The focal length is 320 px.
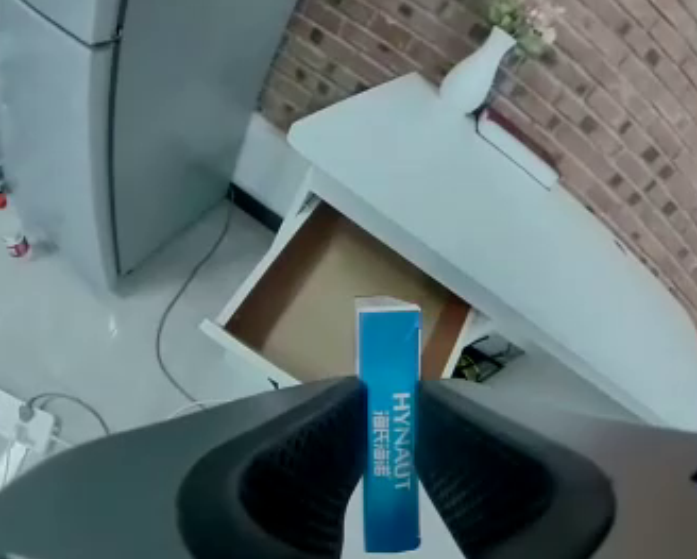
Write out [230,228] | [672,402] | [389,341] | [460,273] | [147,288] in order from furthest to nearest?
[230,228]
[147,288]
[672,402]
[460,273]
[389,341]

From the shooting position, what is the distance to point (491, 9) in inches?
20.02

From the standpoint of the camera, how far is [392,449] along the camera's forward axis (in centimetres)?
11.0

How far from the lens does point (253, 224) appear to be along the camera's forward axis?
48.71 inches

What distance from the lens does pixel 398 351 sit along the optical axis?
0.10 metres

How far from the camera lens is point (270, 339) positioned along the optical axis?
512 millimetres

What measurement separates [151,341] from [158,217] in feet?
1.15

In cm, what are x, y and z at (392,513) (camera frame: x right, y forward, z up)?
(1.4, 10.8, -8.7)

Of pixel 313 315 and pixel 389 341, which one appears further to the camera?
pixel 313 315

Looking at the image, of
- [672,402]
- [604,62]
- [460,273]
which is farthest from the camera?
[604,62]

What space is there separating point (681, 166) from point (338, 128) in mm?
1022

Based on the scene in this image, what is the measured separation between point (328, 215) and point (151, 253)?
2.345 feet

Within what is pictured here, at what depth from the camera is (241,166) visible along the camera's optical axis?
1.13 metres

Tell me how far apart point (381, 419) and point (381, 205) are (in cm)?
25.0

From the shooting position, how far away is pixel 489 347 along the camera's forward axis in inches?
47.08

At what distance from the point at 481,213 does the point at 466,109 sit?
0.41m

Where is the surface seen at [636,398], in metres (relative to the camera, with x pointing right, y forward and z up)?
(0.445, 0.391, -0.209)

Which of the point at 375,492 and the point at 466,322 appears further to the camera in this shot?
the point at 466,322

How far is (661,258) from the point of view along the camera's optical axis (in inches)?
32.08

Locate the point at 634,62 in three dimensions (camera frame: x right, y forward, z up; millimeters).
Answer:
(721, 513, 534)

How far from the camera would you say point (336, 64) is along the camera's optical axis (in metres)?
0.82

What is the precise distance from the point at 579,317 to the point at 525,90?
0.63 meters
